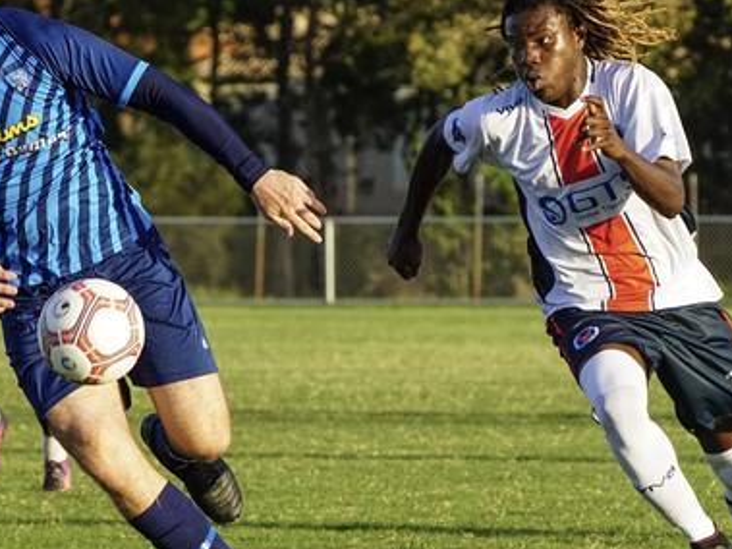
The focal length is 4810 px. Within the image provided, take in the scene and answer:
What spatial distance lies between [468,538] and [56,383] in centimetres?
538

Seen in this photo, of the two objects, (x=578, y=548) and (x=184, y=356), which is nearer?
(x=184, y=356)

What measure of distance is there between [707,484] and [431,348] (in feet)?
83.8

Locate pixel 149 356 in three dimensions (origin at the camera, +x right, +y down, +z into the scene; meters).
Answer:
(-0.62, 0.23, 13.70)

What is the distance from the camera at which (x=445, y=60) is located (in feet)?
250

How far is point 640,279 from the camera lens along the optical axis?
46.2 feet

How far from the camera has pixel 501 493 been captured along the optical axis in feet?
71.0

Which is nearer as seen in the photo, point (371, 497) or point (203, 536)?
point (203, 536)

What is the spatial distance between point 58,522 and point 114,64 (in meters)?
6.40

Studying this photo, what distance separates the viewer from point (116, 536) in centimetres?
1855

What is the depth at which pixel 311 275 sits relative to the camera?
79503 mm

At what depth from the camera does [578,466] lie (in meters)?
24.2

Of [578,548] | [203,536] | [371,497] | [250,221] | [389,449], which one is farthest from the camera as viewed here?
[250,221]

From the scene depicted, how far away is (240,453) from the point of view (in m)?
25.8

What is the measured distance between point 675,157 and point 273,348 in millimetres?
34521

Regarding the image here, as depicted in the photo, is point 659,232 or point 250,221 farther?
point 250,221

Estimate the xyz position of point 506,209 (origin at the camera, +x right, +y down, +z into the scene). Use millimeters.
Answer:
(2320, -1065, 79120)

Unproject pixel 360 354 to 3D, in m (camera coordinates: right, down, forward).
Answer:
(-0.06, 0.76, 45.81)

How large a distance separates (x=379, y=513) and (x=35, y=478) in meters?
3.56

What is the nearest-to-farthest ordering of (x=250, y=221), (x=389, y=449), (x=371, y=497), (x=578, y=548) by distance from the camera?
(x=578, y=548) < (x=371, y=497) < (x=389, y=449) < (x=250, y=221)

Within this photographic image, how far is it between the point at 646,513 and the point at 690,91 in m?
60.2

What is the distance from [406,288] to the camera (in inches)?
3014

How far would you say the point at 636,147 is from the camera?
537 inches
